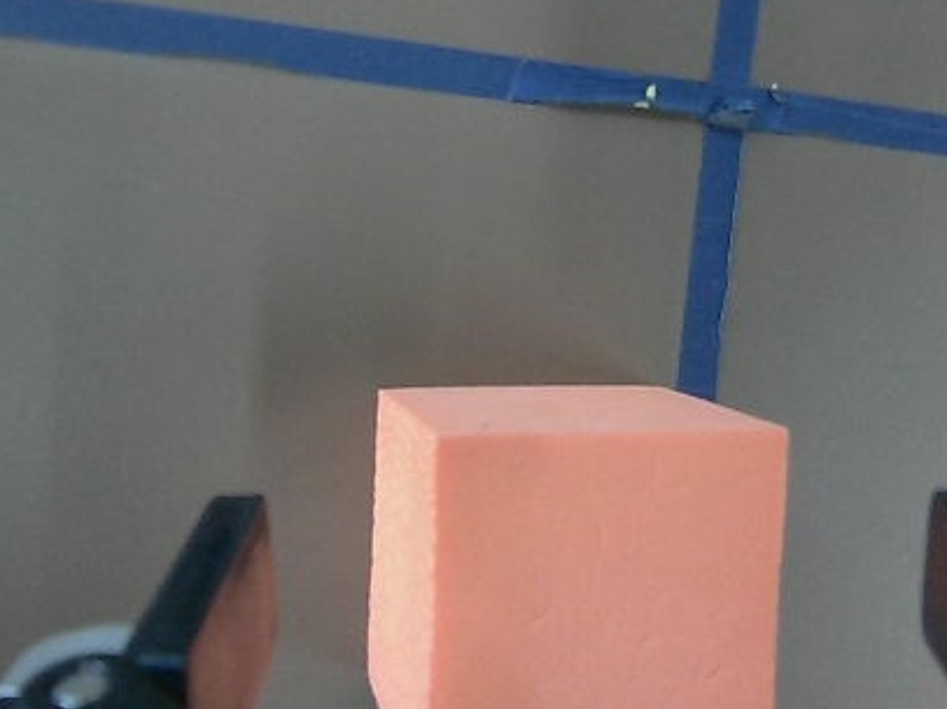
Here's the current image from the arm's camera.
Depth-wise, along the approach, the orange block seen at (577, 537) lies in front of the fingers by 0.5 in.
